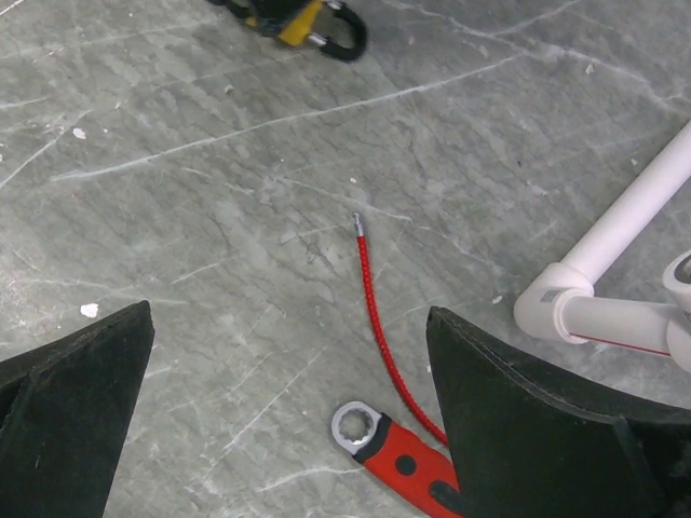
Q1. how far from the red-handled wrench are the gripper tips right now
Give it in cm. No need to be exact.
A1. 20 centimetres

